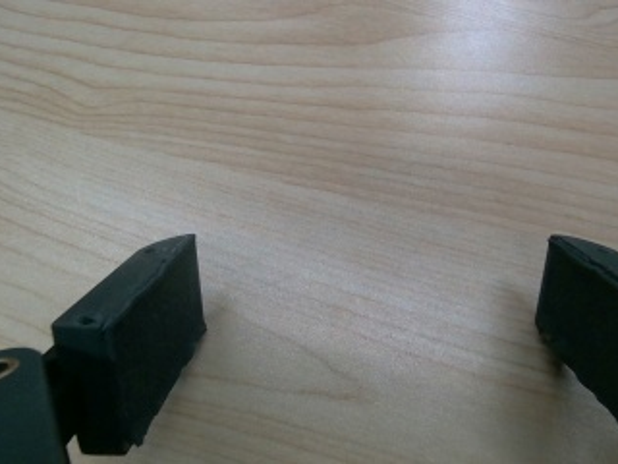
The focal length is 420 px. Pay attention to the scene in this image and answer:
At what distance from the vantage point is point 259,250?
111 mm

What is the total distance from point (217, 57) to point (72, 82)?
0.160 feet

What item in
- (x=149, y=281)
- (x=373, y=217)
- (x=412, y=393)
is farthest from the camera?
(x=373, y=217)

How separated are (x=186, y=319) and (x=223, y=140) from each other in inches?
2.58

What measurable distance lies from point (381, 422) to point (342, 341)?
19 millimetres

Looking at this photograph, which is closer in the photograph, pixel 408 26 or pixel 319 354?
pixel 319 354

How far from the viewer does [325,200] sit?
0.117 metres

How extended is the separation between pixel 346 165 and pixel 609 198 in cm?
7.4

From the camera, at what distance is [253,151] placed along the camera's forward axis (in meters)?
0.126

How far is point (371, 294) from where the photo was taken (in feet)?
0.336

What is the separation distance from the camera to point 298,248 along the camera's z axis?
0.110m

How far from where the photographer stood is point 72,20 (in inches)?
6.36

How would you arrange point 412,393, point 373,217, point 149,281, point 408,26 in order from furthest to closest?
1. point 408,26
2. point 373,217
3. point 412,393
4. point 149,281

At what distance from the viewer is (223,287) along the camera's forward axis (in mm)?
106

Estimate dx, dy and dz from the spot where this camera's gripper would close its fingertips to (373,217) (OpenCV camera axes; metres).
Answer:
(0.002, -0.010, 0.001)

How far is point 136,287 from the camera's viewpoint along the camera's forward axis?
0.068 metres

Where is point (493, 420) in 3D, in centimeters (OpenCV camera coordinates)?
(3.9, 4.0, 8.7)

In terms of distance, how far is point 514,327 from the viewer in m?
0.096

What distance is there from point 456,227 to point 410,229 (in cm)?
1.2

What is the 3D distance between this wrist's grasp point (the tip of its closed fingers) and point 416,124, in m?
0.046

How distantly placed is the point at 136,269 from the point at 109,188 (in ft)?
0.196

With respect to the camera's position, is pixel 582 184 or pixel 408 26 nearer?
pixel 582 184

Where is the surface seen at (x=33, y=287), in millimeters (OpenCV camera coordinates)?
(-69, 14, 110)

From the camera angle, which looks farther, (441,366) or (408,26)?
(408,26)

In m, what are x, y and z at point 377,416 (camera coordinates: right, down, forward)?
(0.015, 0.040, 0.089)

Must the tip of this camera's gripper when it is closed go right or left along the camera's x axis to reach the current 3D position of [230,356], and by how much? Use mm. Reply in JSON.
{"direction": "left", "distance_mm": 34}

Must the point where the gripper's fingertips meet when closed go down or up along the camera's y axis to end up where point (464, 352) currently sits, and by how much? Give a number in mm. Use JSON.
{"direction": "down", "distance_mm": 21}
